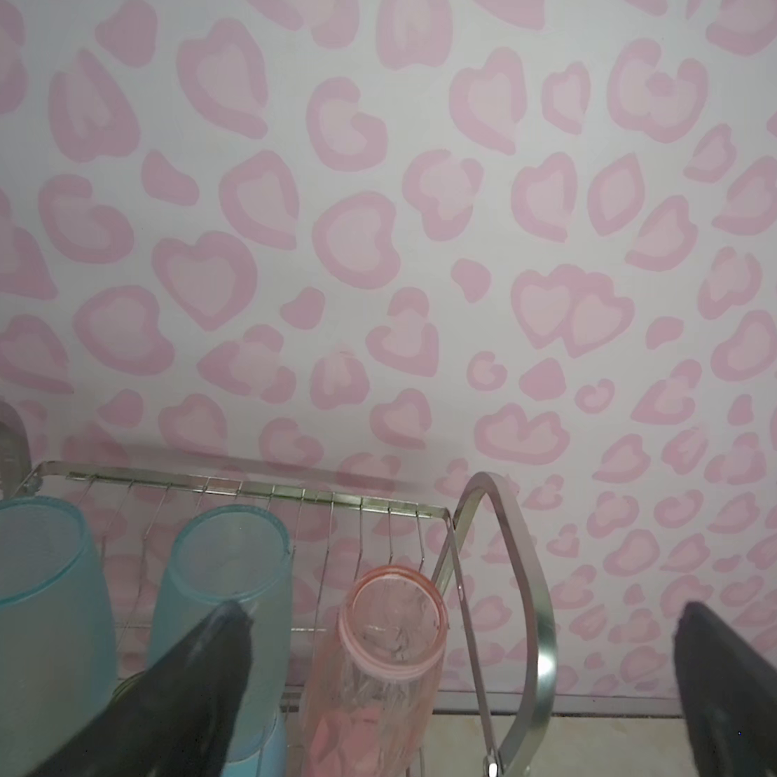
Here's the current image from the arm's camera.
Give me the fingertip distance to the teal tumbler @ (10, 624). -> 0.226 metres
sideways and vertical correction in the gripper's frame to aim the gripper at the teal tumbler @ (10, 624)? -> left: 0.190 metres and down: 0.098 metres
